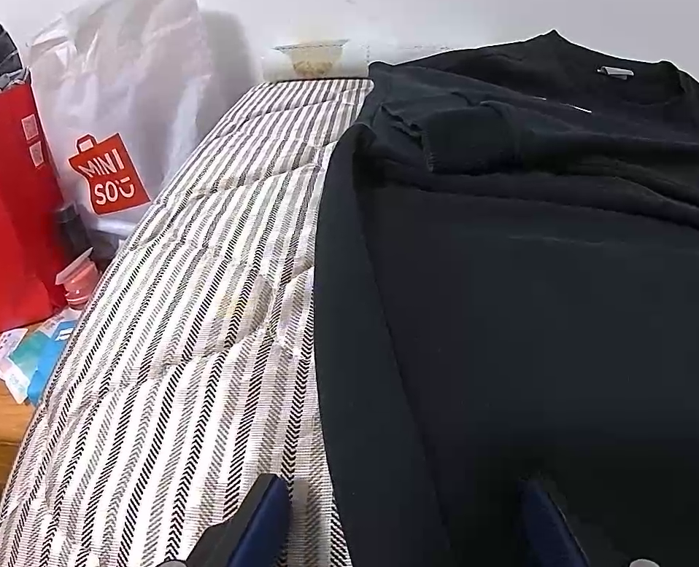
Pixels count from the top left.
The distance from the camera to the spot at (112, 192) is 0.463 m.
Along the camera's viewing axis, the spot at (400, 47) is 0.453 m out.
The estimated depth of the spot at (237, 420) from the camera is 0.140 m.
Given the spot at (500, 447) and the spot at (361, 22), the farther one from the lens is the spot at (361, 22).
From the look of it, the spot at (229, 283) is 0.199 m from the camera.
The spot at (373, 442) has a depth from the camera of 0.117 m.
